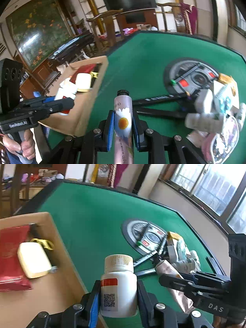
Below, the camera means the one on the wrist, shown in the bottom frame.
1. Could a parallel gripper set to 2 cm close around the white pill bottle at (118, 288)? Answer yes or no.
No.
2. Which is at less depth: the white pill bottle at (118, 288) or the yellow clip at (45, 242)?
The white pill bottle.
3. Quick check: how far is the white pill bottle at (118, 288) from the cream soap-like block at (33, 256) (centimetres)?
16.1 cm.
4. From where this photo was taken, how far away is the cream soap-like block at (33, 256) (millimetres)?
164 mm.
